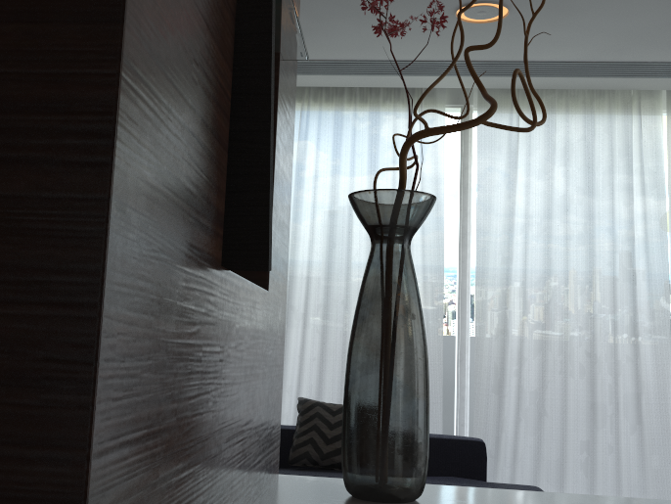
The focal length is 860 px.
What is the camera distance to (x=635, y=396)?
5097 mm

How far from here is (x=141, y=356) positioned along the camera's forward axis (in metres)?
0.45

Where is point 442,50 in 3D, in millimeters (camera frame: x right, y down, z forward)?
(577, -1090, 4676)

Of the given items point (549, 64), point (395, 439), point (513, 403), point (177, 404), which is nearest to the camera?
point (177, 404)

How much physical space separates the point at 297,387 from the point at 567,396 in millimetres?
1576

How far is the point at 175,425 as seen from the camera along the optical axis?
53cm

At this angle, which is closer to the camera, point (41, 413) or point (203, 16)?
point (41, 413)

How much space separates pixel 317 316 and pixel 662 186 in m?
2.20

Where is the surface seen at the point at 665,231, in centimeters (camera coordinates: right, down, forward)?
(194, -12, 522)

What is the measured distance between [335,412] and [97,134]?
4.26 metres

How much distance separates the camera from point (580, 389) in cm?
517

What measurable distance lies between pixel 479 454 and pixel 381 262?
3.97ft

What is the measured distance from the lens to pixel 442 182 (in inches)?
212

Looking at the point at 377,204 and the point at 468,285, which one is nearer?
the point at 377,204

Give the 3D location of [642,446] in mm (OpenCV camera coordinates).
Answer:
(1728, 1097, 5059)

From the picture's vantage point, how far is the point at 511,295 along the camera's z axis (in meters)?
5.21

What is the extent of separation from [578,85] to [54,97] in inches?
203

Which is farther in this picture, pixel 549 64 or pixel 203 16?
pixel 549 64

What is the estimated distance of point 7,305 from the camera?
0.39 m

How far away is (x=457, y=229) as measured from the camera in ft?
17.9

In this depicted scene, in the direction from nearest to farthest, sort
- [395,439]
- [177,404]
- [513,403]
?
[177,404], [513,403], [395,439]

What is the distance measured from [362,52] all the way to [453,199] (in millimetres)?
1213

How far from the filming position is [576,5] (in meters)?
4.04
